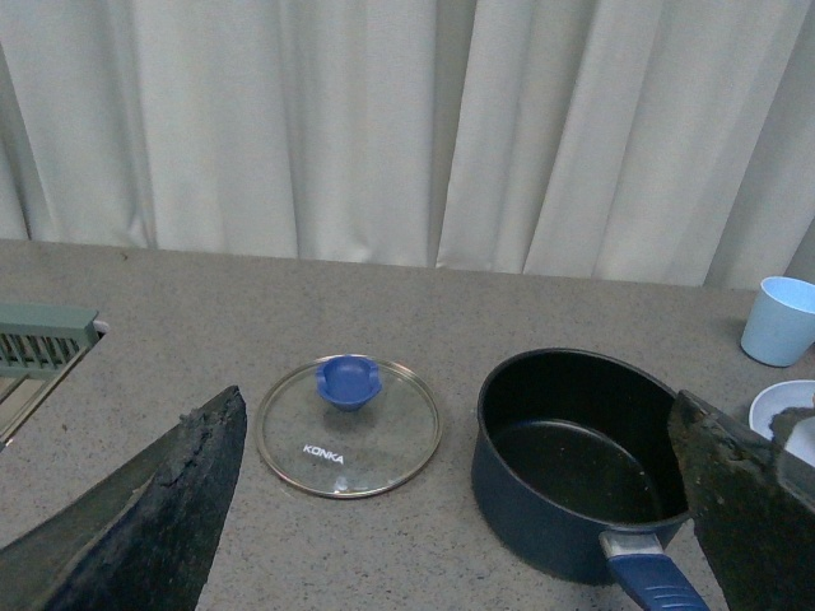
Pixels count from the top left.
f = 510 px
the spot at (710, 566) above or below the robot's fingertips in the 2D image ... Below.
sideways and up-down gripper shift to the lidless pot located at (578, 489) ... Right 13 centimetres, down 27 centimetres.
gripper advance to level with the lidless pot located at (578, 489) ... 21 centimetres.
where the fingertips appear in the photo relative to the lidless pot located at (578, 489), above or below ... Above.
